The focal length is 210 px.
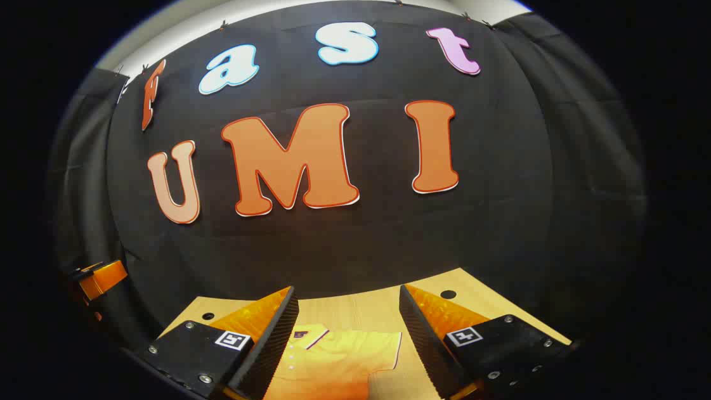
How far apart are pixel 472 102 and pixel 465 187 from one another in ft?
1.114

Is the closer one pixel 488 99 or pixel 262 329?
pixel 262 329

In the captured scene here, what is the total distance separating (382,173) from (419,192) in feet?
0.430

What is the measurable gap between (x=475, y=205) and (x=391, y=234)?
31.9cm

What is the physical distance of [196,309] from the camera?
487mm

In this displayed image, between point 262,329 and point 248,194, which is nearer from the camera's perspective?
point 262,329

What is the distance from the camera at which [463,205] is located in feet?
1.991

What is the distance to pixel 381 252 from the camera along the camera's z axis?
24.51 inches

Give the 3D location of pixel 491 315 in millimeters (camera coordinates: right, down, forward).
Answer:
(379, 352, 371)

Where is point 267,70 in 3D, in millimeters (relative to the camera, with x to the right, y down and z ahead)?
(-249, -434, 437)

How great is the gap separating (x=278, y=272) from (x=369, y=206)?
38.8 centimetres

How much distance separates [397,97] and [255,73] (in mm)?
426

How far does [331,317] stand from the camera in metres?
0.520

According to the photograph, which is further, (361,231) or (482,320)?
(361,231)

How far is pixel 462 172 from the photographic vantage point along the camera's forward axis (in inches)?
22.80

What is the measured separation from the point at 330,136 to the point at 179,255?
2.379ft

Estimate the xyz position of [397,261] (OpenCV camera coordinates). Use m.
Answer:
(0.144, 0.232, 0.642)

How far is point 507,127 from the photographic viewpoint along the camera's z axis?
57.2 centimetres

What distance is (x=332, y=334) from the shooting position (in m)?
0.435

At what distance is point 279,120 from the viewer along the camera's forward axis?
0.482 metres

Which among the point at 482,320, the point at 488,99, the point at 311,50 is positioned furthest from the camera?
the point at 488,99

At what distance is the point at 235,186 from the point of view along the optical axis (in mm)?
510

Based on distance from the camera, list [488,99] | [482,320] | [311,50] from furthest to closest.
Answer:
[488,99], [311,50], [482,320]
